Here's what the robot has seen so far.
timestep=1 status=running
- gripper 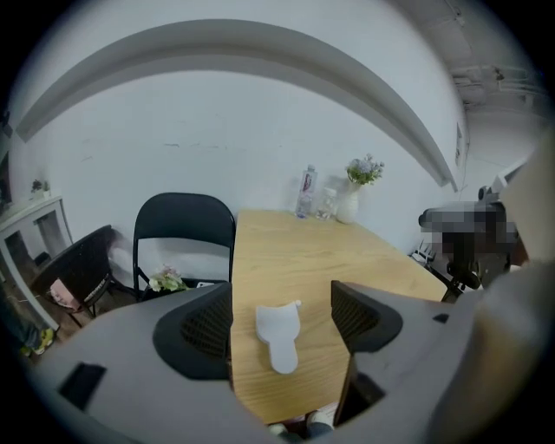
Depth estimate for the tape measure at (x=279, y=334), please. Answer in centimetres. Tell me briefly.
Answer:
The depth is 12.6 centimetres.
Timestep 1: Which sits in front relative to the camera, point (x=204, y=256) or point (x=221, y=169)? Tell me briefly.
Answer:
The closer one is point (x=221, y=169).
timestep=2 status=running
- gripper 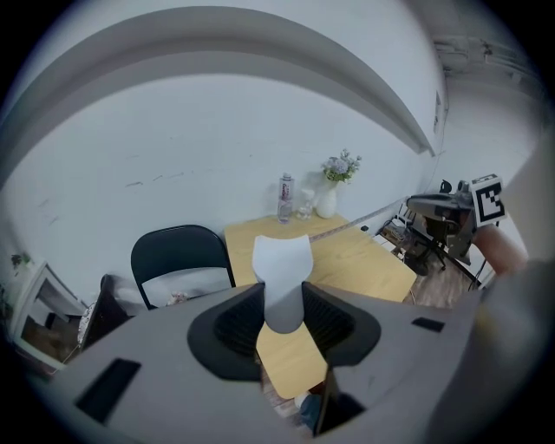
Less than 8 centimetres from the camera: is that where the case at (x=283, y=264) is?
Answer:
Nope
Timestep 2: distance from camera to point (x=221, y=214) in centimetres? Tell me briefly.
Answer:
The camera is 52.8 centimetres from point (x=221, y=214).
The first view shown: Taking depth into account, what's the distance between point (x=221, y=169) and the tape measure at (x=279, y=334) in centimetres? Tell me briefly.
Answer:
I'd say 54.8 centimetres.
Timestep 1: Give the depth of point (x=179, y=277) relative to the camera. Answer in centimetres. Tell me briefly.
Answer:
Roughly 46.0 centimetres from the viewpoint.
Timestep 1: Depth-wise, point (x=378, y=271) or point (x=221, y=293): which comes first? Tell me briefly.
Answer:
Point (x=221, y=293) is nearer.
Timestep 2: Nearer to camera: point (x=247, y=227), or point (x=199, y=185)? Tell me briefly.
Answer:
point (x=199, y=185)
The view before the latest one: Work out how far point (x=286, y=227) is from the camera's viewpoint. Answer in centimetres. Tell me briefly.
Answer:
Close to 45.4 centimetres.
